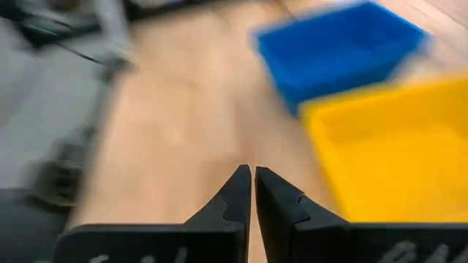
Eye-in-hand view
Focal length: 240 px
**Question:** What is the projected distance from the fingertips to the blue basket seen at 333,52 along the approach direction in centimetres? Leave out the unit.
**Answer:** 25.6

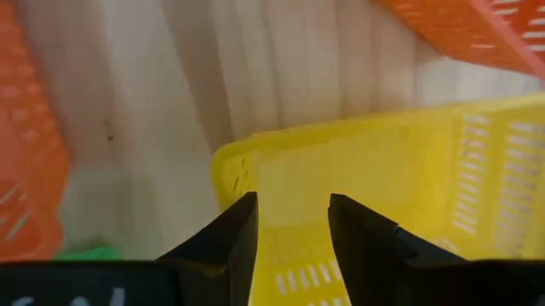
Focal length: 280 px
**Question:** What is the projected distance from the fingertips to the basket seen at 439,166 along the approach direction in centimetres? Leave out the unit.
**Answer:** 8.6

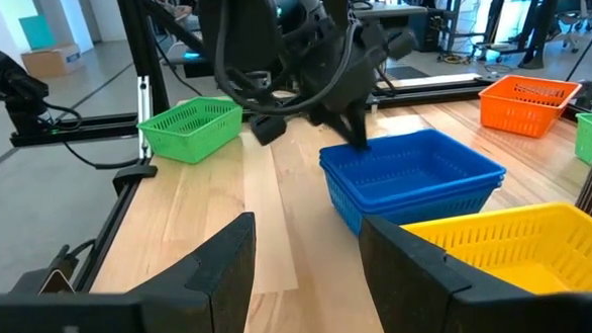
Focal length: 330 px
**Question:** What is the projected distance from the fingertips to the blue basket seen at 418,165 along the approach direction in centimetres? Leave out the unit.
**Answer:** 29.4

